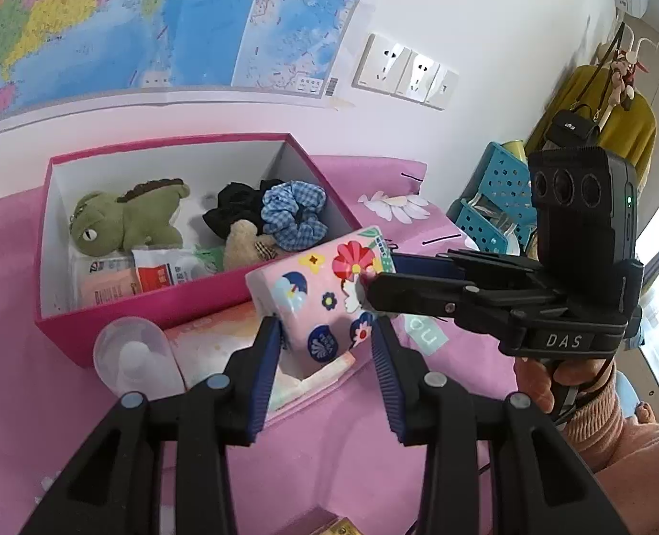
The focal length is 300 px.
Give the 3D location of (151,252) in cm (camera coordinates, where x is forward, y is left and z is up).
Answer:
(22.7, 15.8, 1.2)

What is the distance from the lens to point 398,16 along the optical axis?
11.26 inches

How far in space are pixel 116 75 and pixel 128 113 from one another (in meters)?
0.047

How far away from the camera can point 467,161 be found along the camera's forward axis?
27.96 inches

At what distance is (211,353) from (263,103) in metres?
0.288

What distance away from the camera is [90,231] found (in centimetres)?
19.6

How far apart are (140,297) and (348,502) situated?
219mm

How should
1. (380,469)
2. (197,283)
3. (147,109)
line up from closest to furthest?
(197,283) → (380,469) → (147,109)

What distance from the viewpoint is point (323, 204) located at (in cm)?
29.8

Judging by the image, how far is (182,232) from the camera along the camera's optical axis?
0.939 feet

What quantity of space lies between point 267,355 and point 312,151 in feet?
1.260

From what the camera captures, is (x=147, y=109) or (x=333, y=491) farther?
(x=147, y=109)

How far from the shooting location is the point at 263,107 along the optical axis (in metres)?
0.317

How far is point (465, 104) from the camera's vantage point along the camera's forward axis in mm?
510

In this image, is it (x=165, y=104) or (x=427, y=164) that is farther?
(x=427, y=164)

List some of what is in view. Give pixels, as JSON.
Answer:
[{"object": "ribbed peach sleeve", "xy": [598, 417]}]

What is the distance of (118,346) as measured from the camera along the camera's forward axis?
0.111 m

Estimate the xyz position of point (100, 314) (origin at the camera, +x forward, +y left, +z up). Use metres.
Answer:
(0.138, 0.139, -0.031)
